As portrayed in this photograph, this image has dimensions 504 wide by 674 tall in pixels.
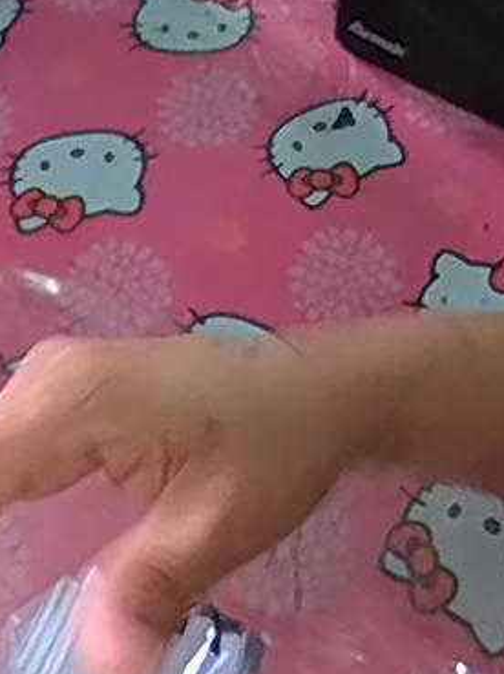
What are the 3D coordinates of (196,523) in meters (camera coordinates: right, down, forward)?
(-0.011, 0.038, 0.224)

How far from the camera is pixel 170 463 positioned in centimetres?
23.7

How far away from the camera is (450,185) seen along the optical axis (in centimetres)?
64.7

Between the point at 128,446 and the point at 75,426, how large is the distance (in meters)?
0.012

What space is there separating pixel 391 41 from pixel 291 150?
98 mm

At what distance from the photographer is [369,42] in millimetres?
674

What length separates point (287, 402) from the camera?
246 millimetres

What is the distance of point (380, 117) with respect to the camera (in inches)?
26.26

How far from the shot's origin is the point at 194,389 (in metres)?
0.240

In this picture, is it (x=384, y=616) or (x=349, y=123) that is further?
(x=349, y=123)

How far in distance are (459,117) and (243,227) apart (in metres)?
0.162

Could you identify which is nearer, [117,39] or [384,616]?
[384,616]

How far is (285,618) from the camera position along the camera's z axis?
525mm

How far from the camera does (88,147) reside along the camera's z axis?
0.657m

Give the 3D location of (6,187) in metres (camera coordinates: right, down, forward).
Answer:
(-0.148, -0.091, 0.645)

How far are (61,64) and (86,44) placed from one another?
0.078 ft

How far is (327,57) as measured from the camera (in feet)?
2.279

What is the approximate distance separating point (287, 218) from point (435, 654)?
0.261 metres

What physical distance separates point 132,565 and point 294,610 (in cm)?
32.9

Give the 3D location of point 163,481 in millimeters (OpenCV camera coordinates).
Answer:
(-19, 31, 237)

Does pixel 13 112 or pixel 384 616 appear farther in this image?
pixel 13 112
